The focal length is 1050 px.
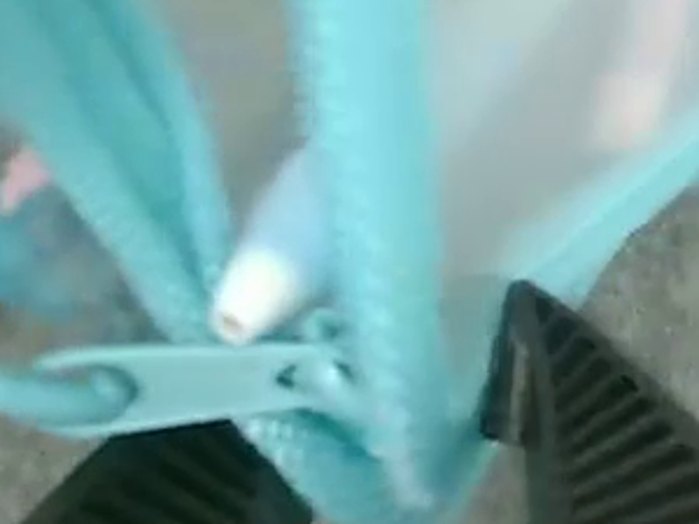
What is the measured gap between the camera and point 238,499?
10.3cm

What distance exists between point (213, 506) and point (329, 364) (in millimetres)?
16

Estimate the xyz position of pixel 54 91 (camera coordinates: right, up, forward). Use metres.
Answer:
(-0.028, 0.016, 0.103)

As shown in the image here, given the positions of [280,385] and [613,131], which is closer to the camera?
[280,385]

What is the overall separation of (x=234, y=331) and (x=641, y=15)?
0.131 m

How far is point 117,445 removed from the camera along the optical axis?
4.10 inches

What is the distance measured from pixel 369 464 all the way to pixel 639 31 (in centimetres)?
12.4

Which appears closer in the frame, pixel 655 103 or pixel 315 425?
pixel 315 425

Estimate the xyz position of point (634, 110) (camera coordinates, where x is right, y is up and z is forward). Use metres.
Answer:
(0.056, 0.029, 0.200)

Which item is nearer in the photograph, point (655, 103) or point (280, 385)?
point (280, 385)

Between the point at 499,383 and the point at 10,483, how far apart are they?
0.112 m

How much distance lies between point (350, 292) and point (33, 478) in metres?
0.115

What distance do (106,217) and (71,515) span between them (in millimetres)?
27

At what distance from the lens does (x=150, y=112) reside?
4.23 inches

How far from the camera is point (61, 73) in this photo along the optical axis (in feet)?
0.336

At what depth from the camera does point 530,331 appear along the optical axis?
126mm

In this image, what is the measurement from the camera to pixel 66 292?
198mm

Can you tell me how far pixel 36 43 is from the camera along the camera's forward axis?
10.1 cm

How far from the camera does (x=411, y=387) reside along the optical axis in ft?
0.358

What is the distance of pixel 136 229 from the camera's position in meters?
0.106

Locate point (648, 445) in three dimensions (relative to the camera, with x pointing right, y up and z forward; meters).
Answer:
(0.029, -0.018, 0.103)
